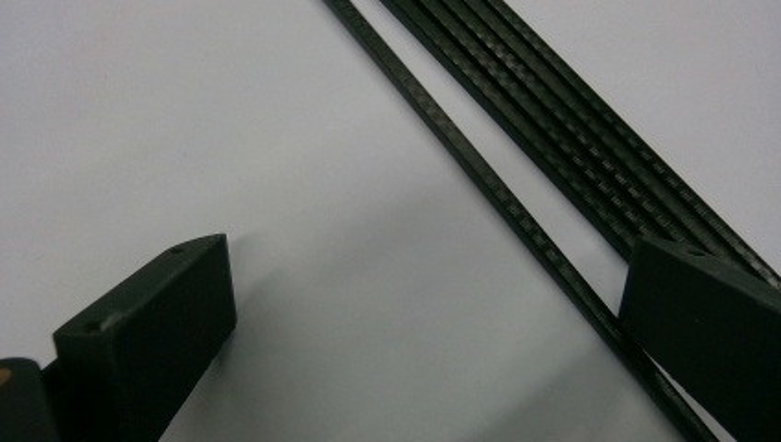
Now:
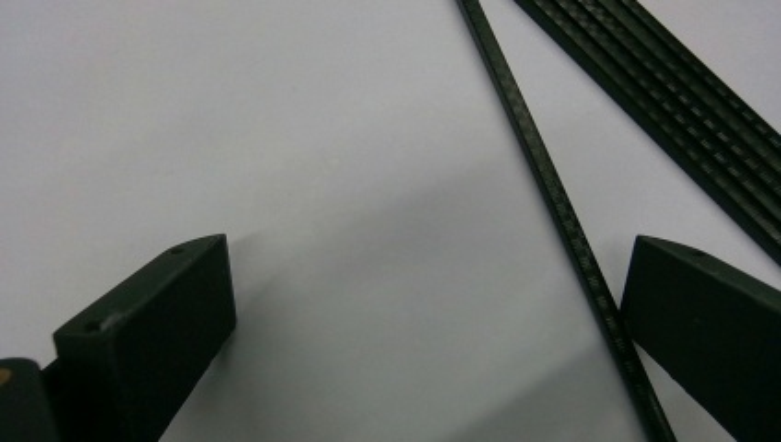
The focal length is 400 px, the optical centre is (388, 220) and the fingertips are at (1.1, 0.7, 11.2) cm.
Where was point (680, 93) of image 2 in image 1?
[579, 134]
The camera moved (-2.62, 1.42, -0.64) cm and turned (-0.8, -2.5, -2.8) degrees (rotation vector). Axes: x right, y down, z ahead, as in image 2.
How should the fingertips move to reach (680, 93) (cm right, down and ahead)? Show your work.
Match in image 1: (579, 134)
Lens distortion: small
Without the rotation = (579, 134) rotated by (0.8, 2.5, 2.8) degrees = (606, 136)
Shift in x = 606 - 680 = -74 px
Pixels from centre = 606 - 388 = 218 px
Depth = (focal length · move right - pixels from centre · move ahead) / shift = (400 · (-2.62) - 218 · (-0.64)) / (-74) = (-1048 - (-139.52)) / (-74) = -908.48 / (-74) = 12.3 cm
Right of the camera ≈ 9.1 cm
Down from the camera ≈ -4.0 cm
From the fingertips = (right, down, depth) - fingertips = (9.1, -4.0, 12.3) - (1.1, 0.7, 11.2) = (8.0, -4.7, 1.1) cm
Between the fingers? no
